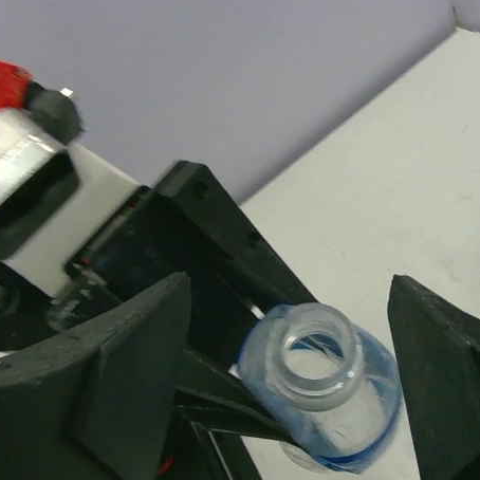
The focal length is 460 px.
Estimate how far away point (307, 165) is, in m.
0.79
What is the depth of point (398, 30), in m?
0.79
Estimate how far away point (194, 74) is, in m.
0.65
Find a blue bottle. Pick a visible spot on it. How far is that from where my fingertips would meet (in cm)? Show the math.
Where the fingertips would meet: at (288, 282), depth ~ 14.9 cm
Blue bottle: at (318, 369), depth ~ 15.7 cm
Ahead = object depth - fingertip depth = 15.7 - 14.9 = 0.8 cm
Right of the fingertips ~ 1.0 cm
Down from the fingertips ~ 3.1 cm
Straight-line distance = sqrt(ahead**2 + right**2 + down**2) = sqrt(0.8**2 + 1.0**2 + 3.1**2) = 3.4 cm
